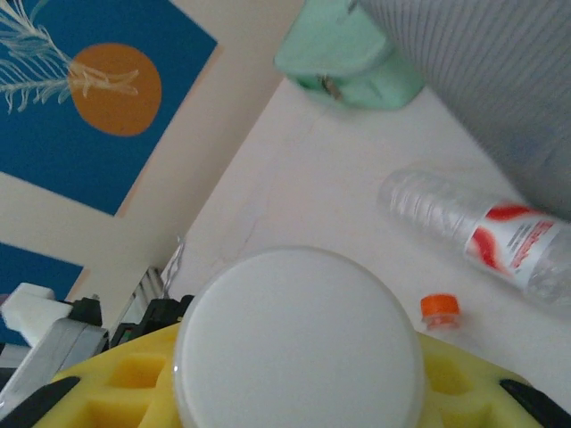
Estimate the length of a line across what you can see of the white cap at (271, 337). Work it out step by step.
Actual size ≈ 3.9 cm
Edge pixels: (178, 337), (416, 337)
Apparent size = 416 - 178 = 238 px
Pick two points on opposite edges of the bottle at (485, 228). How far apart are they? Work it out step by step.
Actual size ≈ 5.4 cm
Edge pixels: (470, 261), (501, 198)
Apparent size = √((501 - 470)² + (261 - 198)²) = 70 px
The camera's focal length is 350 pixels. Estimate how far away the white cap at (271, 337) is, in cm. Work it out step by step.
Distance from the camera = focal length · actual size / apparent size = 350 · 3.9 / 238 = 5.7 cm
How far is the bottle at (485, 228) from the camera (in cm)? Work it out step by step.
Distance from the camera = focal length · actual size / apparent size = 350 · 5.4 / 70 = 27.0 cm
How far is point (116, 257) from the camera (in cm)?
74.4
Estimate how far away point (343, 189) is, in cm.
47.2
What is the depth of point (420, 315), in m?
0.333
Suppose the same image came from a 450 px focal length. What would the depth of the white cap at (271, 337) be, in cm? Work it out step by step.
Distance from the camera = focal length · actual size / apparent size = 450 · 3.9 / 238 = 7.4 cm
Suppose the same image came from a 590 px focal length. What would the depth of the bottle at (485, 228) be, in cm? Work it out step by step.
Distance from the camera = focal length · actual size / apparent size = 590 · 5.4 / 70 = 45.5 cm
